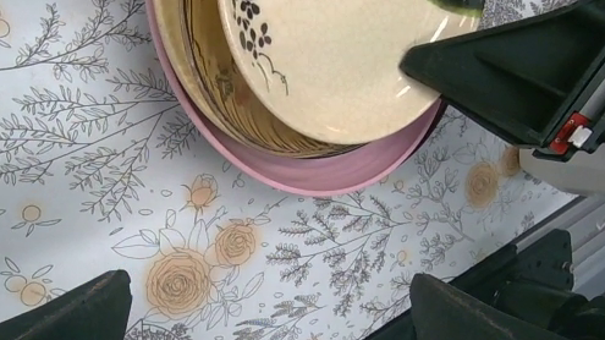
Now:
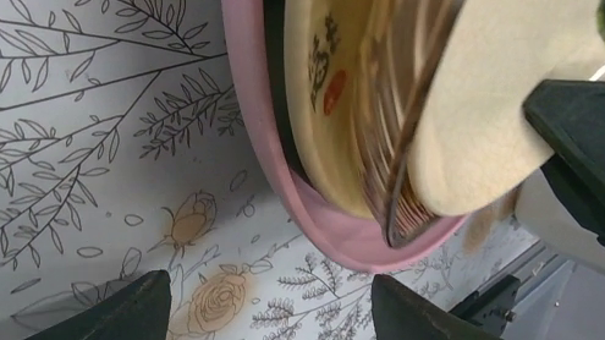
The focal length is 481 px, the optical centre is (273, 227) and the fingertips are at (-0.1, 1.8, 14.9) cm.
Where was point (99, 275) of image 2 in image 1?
[154, 225]
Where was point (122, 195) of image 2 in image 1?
[157, 179]
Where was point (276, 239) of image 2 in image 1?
[267, 201]
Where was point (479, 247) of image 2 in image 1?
[492, 202]
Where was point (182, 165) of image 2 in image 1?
[188, 160]
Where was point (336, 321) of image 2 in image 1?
[345, 263]
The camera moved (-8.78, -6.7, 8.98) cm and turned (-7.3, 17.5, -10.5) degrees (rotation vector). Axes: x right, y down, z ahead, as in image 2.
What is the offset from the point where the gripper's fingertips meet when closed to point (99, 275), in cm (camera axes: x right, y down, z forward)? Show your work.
Match in image 1: (154, 225)
Lens distortion: small
Without the rotation = (154, 225) rotated by (7.3, -17.5, 10.5) degrees = (-14, 119)
Parallax in y = 119 - 275 = -156 px
Pixels from centre = 119 - 227 = -108 px
Depth = (focal length * move down - pixels from centre * move ahead) / parallax = (481 * (-6.7) - (-108) * 8.98) / (-156) = (-3222.7 - (-969.84)) / (-156) = -2252.86 / (-156) = 14.4 cm
Right of the camera = (x - centre x) * depth / focal length = (99 - 273) * 14.4 / 481 = -5.2 cm
Down from the camera = (y - centre y) * depth / focal length = (275 - 227) * 14.4 / 481 = 1.4 cm
From the fingertips = (right, down, depth) - fingertips = (-5.2, 1.4, 14.4) - (-0.1, 1.8, 14.9) = (-5.1, -0.4, -0.5) cm
If I closed now, would that point be between the fingertips? no
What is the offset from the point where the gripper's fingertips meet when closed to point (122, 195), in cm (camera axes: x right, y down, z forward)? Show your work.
Match in image 1: (157, 179)
Lens distortion: small
Without the rotation = (157, 179) rotated by (7.3, -17.5, 10.5) degrees = (-2, 66)
Parallax in y = 66 - 195 = -129 px
Pixels from centre = 66 - 227 = -161 px
Depth = (focal length * move down - pixels from centre * move ahead) / parallax = (481 * (-6.7) - (-161) * 8.98) / (-129) = (-3222.7 - (-1445.78)) / (-129) = -1776.92 / (-129) = 13.8 cm
Right of the camera = (x - centre x) * depth / focal length = (122 - 273) * 13.8 / 481 = -4.3 cm
Down from the camera = (y - centre y) * depth / focal length = (195 - 227) * 13.8 / 481 = -0.9 cm
From the fingertips = (right, down, depth) - fingertips = (-4.3, -0.9, 13.8) - (-0.1, 1.8, 14.9) = (-4.2, -2.7, -1.1) cm
If I closed now, would that point be between the fingertips? no
